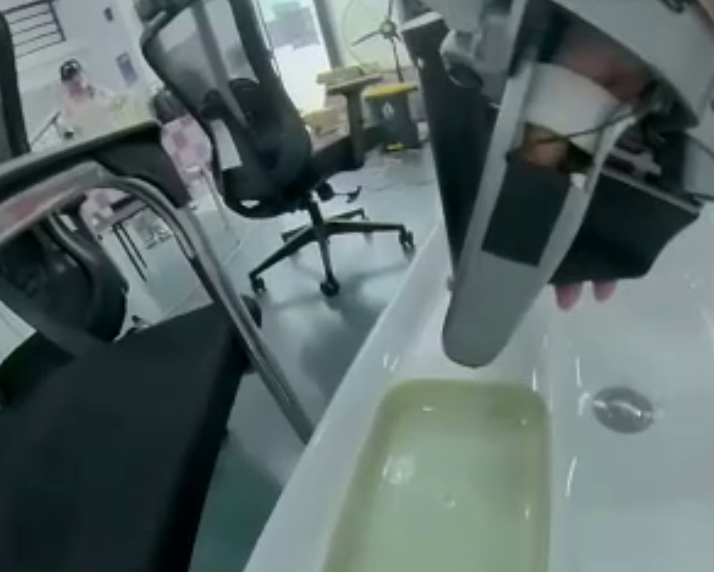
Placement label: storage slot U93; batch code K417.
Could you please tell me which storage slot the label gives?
Slot U93

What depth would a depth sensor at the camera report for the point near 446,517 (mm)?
122 millimetres

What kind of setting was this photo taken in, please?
It looks like an indoor office or workshop space with a smooth grey-green floor.

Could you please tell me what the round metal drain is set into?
A glossy white basin

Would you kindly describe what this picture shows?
A gripper device with someone's fingertips visible beside it is held over a white basin with a pale greenish rectangular area, while black office chairs and a person in a dark cap appear in the room behind.

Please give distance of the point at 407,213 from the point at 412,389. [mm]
1843 millimetres

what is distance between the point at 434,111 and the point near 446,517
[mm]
213 millimetres

